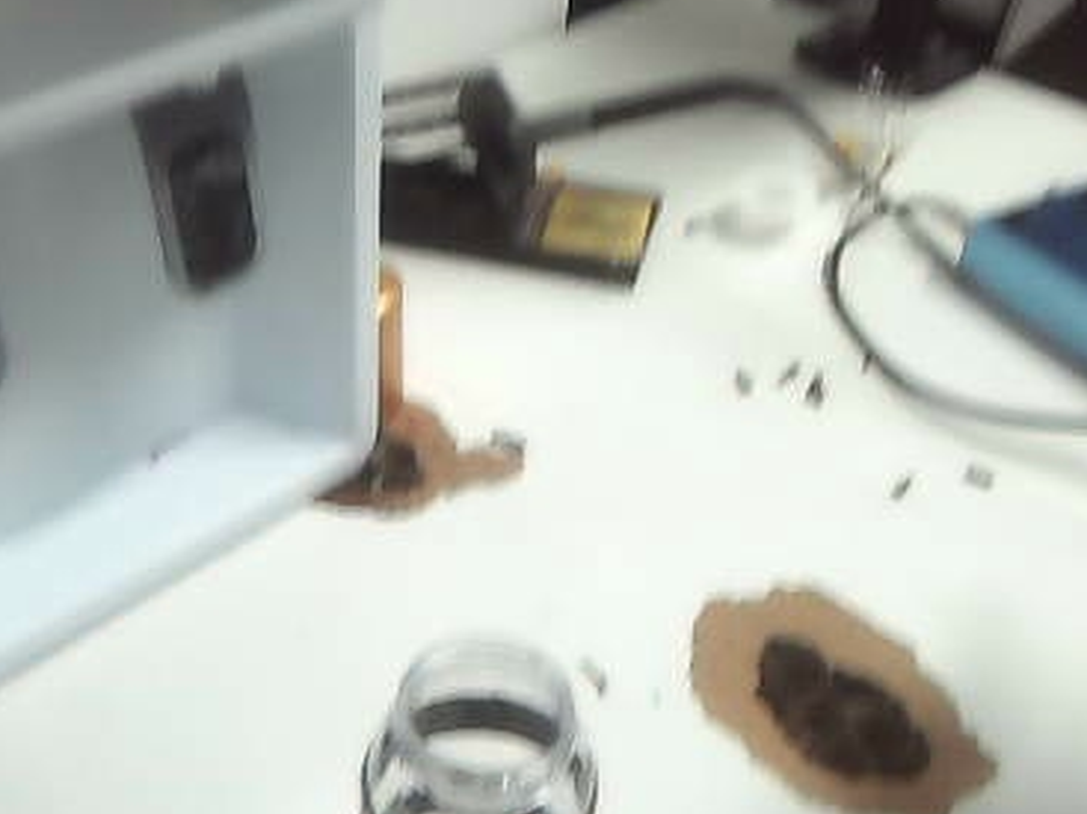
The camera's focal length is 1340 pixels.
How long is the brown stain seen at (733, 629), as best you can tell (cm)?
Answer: 11.3 cm.
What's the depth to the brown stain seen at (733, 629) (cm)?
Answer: 52.4 cm.
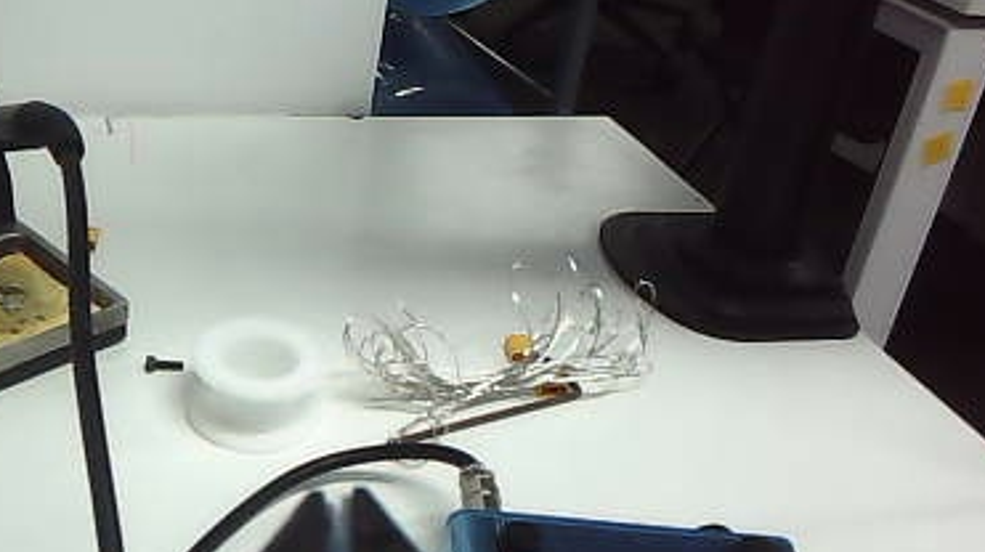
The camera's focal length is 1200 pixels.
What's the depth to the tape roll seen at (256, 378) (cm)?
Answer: 40.2 cm.
